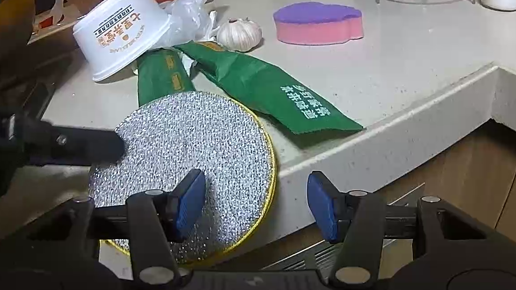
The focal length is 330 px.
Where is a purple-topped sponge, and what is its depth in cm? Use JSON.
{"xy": [301, 22], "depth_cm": 35.3}
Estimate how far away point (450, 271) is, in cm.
5.3
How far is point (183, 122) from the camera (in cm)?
17.4
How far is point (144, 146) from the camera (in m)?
0.170
